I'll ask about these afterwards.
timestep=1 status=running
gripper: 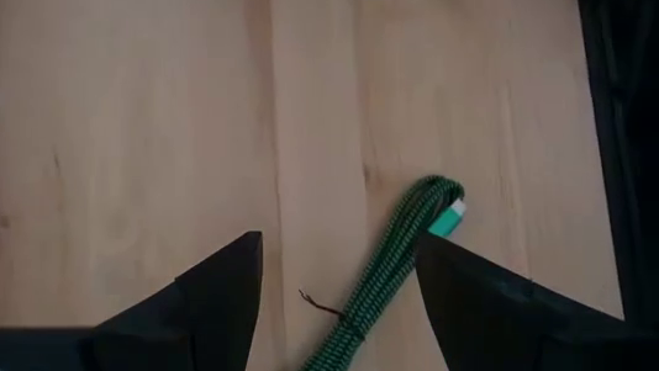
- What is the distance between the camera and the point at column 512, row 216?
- around 23.9 cm
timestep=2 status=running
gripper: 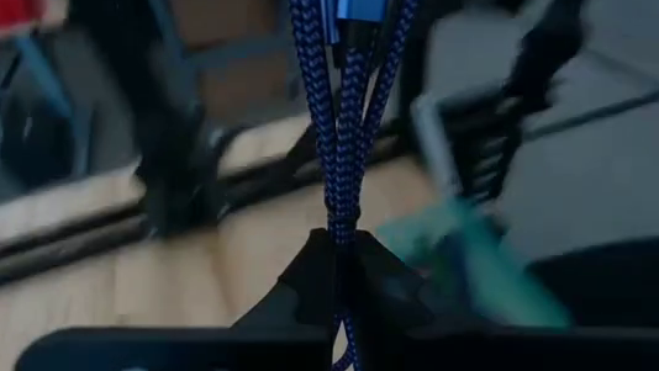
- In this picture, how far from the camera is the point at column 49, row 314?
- around 49.3 cm
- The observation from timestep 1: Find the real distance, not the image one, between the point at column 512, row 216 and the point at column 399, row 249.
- around 7.9 cm
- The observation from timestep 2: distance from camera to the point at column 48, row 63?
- around 195.4 cm
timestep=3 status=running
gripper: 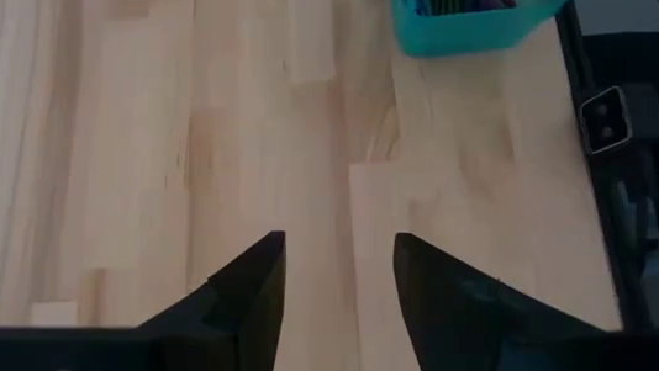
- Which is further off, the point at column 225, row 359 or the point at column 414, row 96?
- the point at column 414, row 96
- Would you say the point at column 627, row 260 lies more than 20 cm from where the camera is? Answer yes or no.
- yes
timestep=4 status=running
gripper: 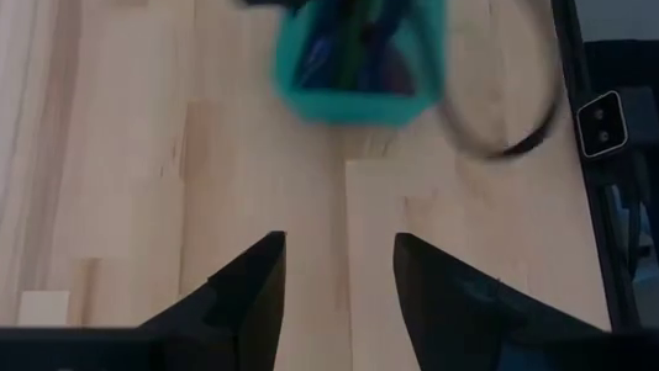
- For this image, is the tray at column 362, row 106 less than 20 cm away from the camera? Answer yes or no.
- no
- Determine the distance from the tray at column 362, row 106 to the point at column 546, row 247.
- around 19.1 cm
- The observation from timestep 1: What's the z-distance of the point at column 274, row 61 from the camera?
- around 21.6 cm
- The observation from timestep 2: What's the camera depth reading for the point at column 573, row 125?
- around 202.4 cm
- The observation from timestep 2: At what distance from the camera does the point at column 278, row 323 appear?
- around 6.0 cm
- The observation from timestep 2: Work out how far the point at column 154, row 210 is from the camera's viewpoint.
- around 56.2 cm
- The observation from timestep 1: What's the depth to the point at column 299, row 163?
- around 21.3 cm
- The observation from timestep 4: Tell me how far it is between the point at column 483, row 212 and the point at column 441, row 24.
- around 17.8 cm
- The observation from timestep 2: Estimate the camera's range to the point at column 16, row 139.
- around 197.8 cm
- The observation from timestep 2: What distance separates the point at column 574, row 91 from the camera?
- around 223.9 cm
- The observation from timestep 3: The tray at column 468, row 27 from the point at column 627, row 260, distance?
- around 22.4 cm
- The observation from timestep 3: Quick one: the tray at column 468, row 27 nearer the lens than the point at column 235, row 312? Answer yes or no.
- no
